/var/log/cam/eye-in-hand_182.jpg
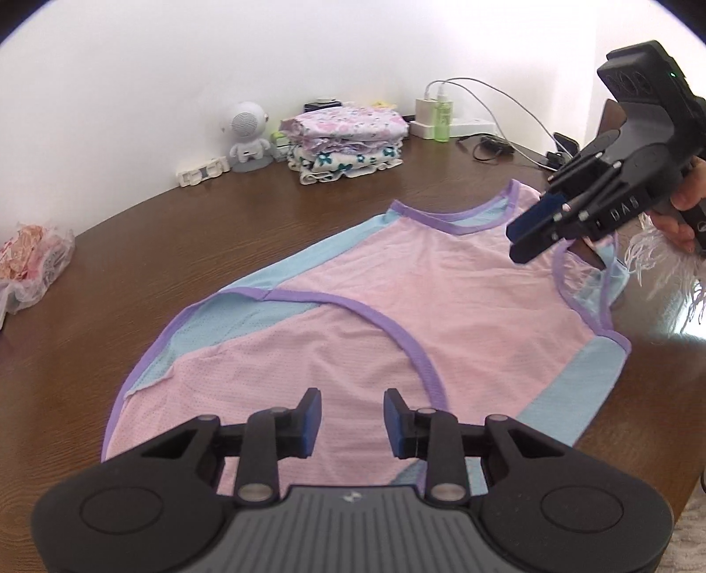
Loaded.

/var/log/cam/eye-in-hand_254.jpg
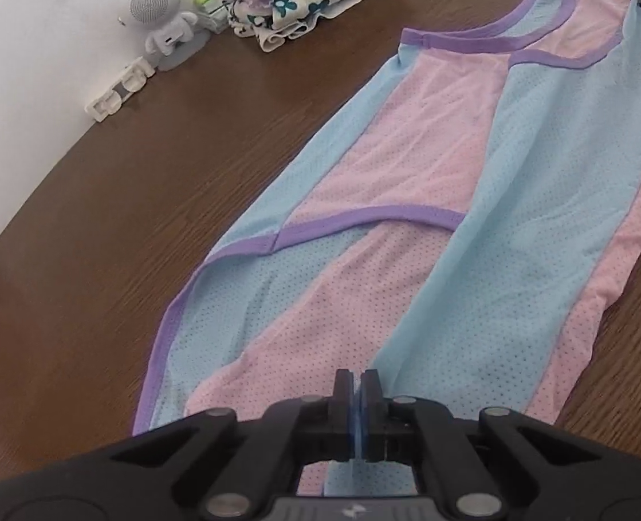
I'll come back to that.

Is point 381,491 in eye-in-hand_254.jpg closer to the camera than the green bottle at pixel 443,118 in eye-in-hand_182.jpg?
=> yes
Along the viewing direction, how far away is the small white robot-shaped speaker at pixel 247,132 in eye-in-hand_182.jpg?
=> 50.0 cm
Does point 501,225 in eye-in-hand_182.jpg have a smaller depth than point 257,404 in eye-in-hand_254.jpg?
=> no
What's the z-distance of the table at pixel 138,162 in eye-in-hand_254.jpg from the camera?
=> 37.7 cm
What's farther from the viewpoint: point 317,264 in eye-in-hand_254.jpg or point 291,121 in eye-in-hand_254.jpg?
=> point 291,121 in eye-in-hand_254.jpg
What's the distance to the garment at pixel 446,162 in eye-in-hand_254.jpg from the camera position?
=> 21.7 cm
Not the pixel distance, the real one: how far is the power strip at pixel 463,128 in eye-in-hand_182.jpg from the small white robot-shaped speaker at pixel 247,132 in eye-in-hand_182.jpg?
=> 46.2 cm
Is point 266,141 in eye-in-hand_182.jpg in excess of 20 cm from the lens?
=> yes
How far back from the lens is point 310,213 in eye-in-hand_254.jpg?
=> 23.6 cm
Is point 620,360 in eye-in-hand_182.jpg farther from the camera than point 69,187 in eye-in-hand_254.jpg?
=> no
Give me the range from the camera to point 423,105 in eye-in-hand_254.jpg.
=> 24.9 cm
